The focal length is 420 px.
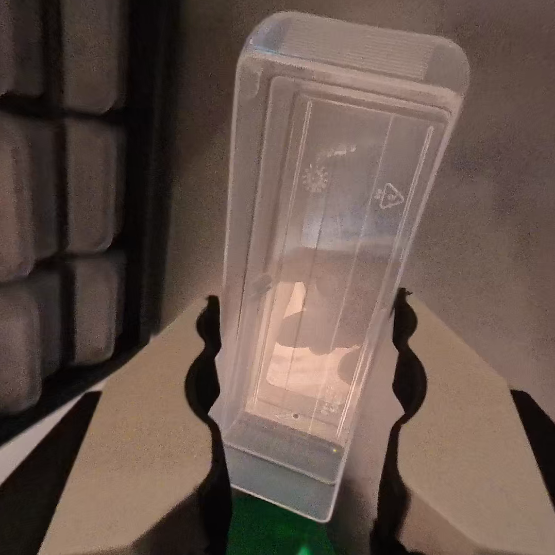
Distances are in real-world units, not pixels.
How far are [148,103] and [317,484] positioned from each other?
0.188 metres

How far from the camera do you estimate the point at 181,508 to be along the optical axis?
6.3 centimetres

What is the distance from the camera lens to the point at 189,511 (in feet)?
0.208

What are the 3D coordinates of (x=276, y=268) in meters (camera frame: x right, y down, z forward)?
(0.001, -0.001, 0.153)

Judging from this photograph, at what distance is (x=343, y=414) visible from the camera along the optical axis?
157 mm

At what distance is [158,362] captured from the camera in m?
0.100

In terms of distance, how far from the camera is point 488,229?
19.1cm

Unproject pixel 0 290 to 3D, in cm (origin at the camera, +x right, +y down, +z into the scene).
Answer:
(-10.2, 0.8, 16.4)

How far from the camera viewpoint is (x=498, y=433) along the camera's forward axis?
7.3 centimetres

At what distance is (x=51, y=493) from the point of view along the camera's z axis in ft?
0.220

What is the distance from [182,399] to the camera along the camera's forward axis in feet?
0.285

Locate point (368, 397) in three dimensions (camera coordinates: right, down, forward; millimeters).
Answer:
(54, 72, 231)

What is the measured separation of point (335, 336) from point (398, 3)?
0.140 meters

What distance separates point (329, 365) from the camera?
0.156 meters

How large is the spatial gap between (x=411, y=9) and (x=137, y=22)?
11.7cm
